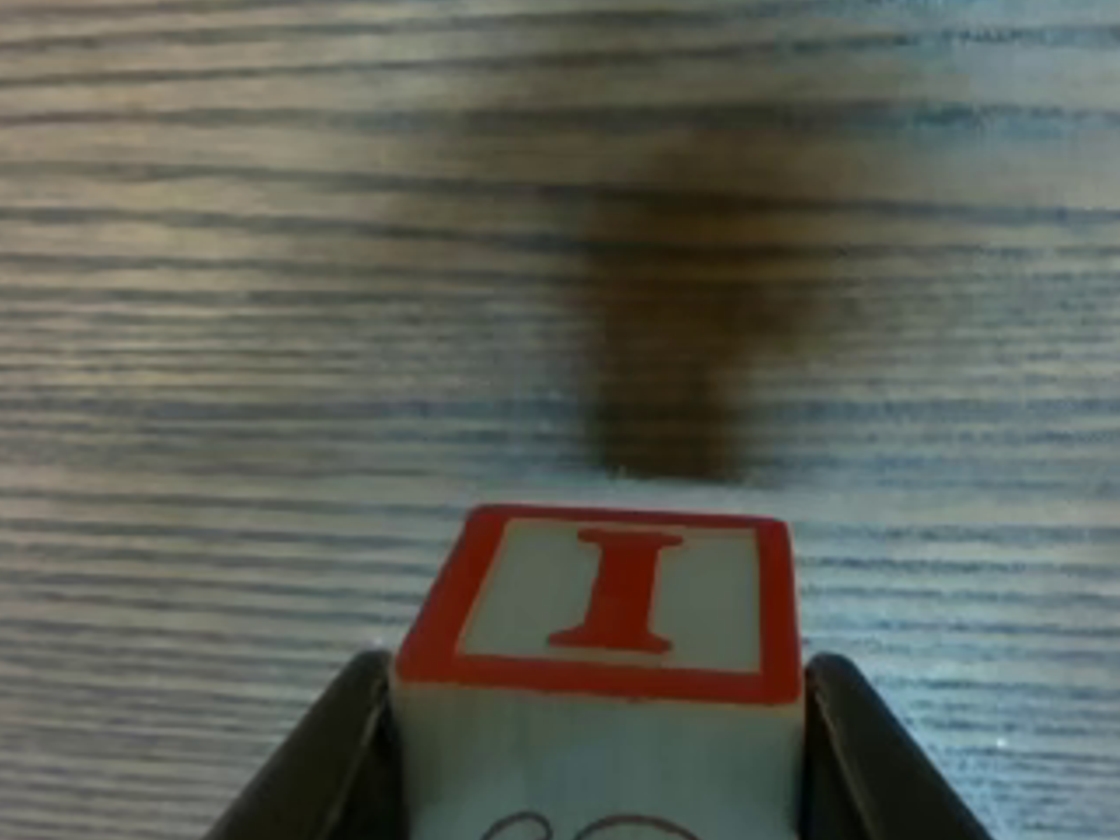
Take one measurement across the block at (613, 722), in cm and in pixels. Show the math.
Real span ≈ 2.9 cm
Opposite edges: (397, 722), (799, 722)
Span in the image = 799 - 397 = 402 px
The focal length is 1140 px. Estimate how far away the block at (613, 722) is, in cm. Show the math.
Depth = focal length × real span / span in the image = 1140 × 2.9 / 402 = 8.2 cm
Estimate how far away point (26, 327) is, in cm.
14.9
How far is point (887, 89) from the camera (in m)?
0.128
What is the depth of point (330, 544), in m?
0.148
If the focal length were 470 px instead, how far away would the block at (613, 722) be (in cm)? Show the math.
Depth = focal length × real span / span in the image = 470 × 2.9 / 402 = 3.4 cm
